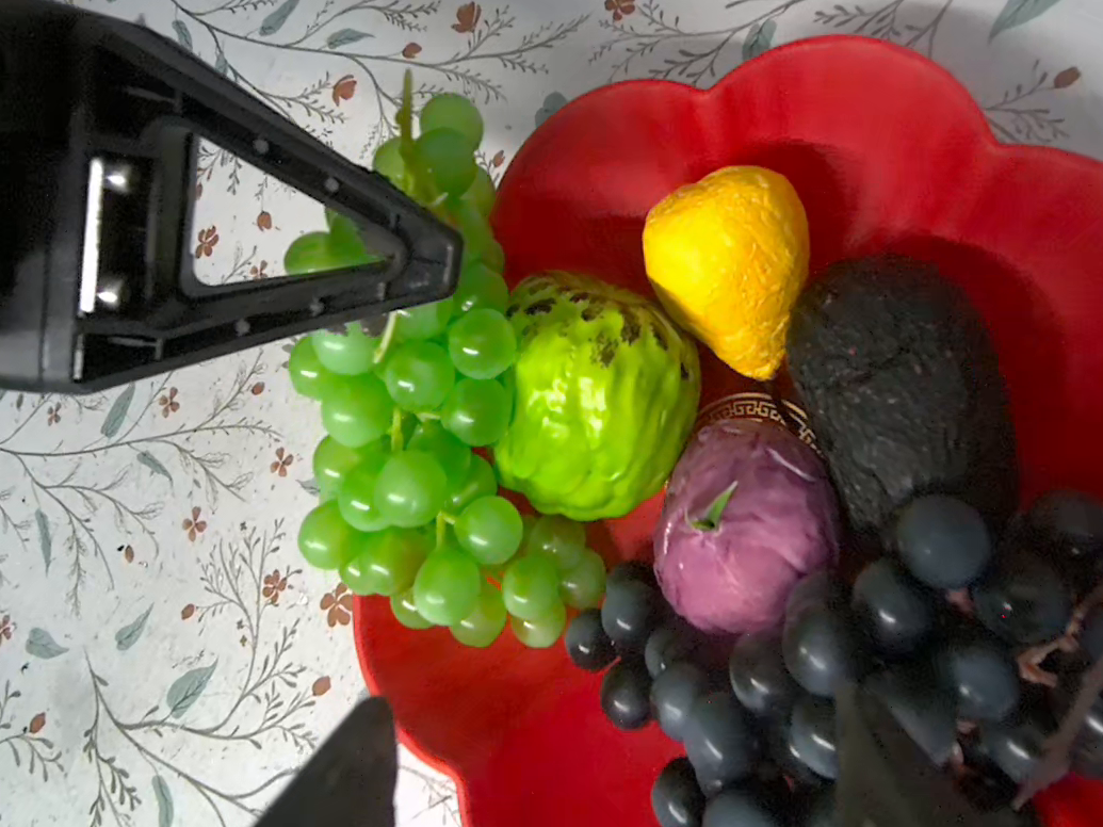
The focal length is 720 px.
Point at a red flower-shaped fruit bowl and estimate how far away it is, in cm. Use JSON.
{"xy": [1080, 262], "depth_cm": 19.2}
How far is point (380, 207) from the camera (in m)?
0.16
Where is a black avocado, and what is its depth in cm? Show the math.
Pixel: (888, 347)
Opposite edges: (805, 409), (1002, 377)
Span in the image = √((1002 − 805)² + (409 − 377)²) = 200 px
Actual span ≈ 5.0 cm
Distance from the camera = focal length × actual span / span in the image = 720 × 5.0 / 200 = 18.0 cm
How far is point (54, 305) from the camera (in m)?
0.13
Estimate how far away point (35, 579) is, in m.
0.36
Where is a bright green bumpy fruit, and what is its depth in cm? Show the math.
Pixel: (604, 369)
Opposite edges: (514, 391), (696, 409)
Span in the image = √((696 − 514)² + (409 − 391)²) = 183 px
Actual span ≈ 5.4 cm
Distance from the camera = focal length × actual span / span in the image = 720 × 5.4 / 183 = 21.2 cm
